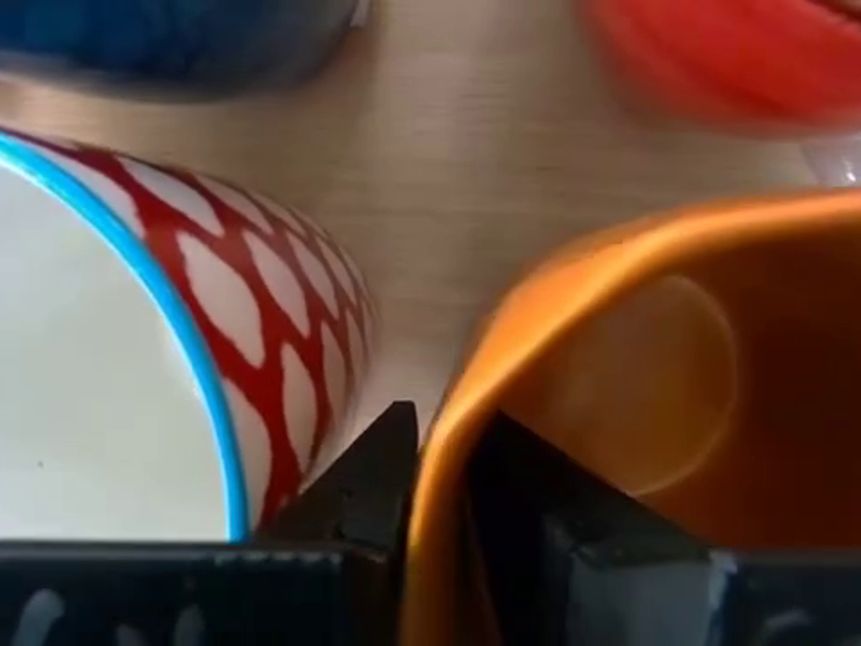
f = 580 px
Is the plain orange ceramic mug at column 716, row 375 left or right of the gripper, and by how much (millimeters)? 66 millimeters right
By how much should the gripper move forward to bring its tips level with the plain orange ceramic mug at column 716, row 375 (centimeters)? 2.9 centimeters
